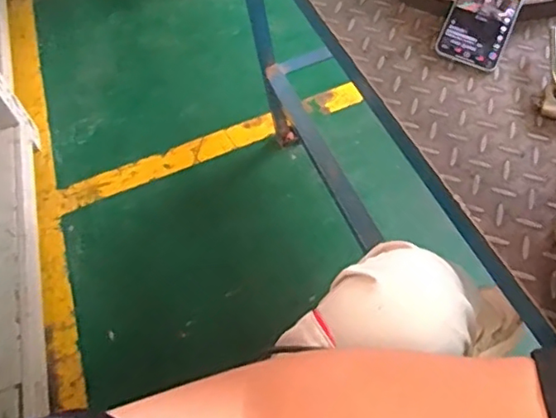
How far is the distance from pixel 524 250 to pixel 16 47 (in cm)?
160.0

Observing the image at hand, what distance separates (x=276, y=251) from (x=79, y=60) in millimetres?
889

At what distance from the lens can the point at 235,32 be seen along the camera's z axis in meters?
1.636

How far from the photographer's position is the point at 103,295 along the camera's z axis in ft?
4.185

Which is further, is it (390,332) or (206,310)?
(206,310)

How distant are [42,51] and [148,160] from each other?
57.3 centimetres

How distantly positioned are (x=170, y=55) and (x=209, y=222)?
596 millimetres

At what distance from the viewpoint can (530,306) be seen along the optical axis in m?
0.492

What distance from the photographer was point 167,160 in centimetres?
144.0

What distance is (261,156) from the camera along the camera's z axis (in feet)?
4.640

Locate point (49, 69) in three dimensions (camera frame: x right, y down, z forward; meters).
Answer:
(-0.649, -0.413, 1.684)

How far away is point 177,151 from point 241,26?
45.1 cm

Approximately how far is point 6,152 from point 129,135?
286 millimetres

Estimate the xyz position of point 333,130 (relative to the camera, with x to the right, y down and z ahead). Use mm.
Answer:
(141, -205, 1426)

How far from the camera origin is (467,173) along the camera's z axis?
1.852 ft

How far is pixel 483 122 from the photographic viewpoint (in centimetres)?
59.5

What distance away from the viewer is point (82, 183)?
1.427m

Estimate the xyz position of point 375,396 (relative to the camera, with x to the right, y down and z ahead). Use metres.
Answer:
(0.061, 0.109, 0.371)

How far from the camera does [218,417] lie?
36.9 cm
